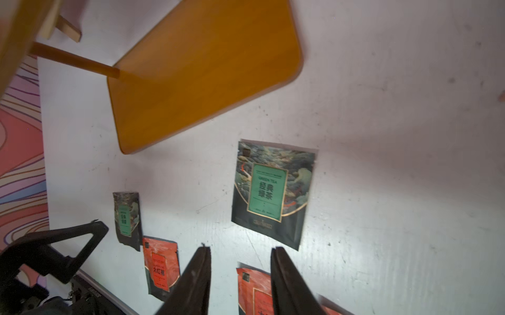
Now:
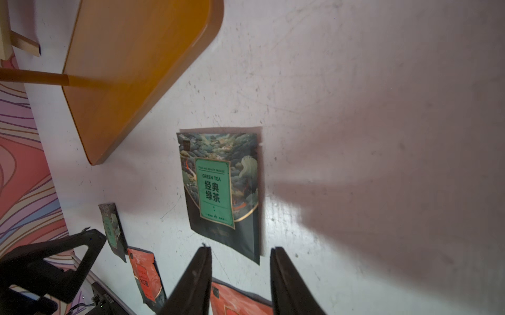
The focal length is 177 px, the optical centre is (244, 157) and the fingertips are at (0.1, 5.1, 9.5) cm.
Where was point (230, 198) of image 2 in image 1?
[282, 197]
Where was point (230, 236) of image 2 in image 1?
[273, 228]
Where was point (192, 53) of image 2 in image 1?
[271, 88]
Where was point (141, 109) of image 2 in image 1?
[206, 117]
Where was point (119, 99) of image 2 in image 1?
[183, 104]
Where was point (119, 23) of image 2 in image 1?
[203, 49]
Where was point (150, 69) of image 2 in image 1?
[228, 90]
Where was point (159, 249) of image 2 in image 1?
[186, 239]
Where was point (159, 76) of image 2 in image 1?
[236, 97]
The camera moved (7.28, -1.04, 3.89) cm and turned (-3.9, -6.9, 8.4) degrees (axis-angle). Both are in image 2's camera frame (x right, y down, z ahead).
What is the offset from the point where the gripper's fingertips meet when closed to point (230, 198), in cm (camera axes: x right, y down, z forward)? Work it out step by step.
Same point in image 1: (282, 197)
Lens distortion: small
Corrected for the turn = (282, 197) rotated by (3.9, 6.9, -8.4) degrees = (309, 178)
Shift in x = 309 - 230 = 79 px
Pixels from centre = 309 - 244 = 65 px
Depth = (focal length * move right - pixels from centre * move ahead) / shift = (177 * 7.28 - 65 * 3.89) / 79 = (1288.56 - 252.85) / 79 = 1035.71 / 79 = 13.1 cm
Right of the camera ~ -1.0 cm
Down from the camera ~ 2.9 cm
Offset = (right, down, depth) - fingertips = (-1.0, 2.9, 13.1) - (0.1, 5.1, 9.5) = (-1.1, -2.2, 3.6) cm
Would the fingertips close on that exact spot? no
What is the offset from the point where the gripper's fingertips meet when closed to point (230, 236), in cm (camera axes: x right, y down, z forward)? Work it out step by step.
Same point in image 1: (273, 228)
Lens distortion: small
Corrected for the turn = (273, 228) rotated by (3.9, 6.9, -8.4) degrees = (304, 210)
Shift in x = 304 - 230 = 74 px
Pixels from centre = 304 - 244 = 60 px
Depth = (focal length * move right - pixels from centre * move ahead) / shift = (177 * 7.28 - 60 * 3.89) / 74 = (1288.56 - 233.4) / 74 = 1055.16 / 74 = 14.3 cm
Right of the camera ~ -1.1 cm
Down from the camera ~ 6.0 cm
Offset = (right, down, depth) - fingertips = (-1.1, 6.0, 14.3) - (0.1, 5.1, 9.5) = (-1.2, 0.9, 4.8) cm
Would the fingertips close on that exact spot? no
